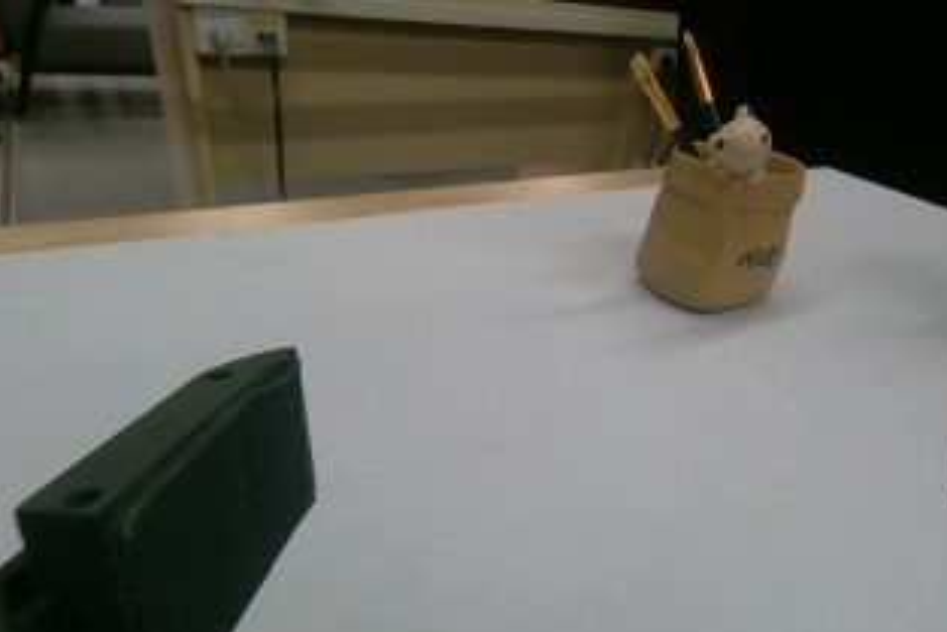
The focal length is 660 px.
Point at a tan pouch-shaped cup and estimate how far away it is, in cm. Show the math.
Pixel: (715, 240)
Edges: (696, 311), (732, 177)
Apparent span = sqrt((732 - 696)**2 + (311 - 177)**2) = 139 px
Actual span ~ 7.2 cm
Distance from the camera = focal length * actual span / apparent span = 660 * 7.2 / 139 = 34.2 cm
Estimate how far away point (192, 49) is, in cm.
130.5
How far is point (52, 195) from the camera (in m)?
2.100
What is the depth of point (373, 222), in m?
0.422
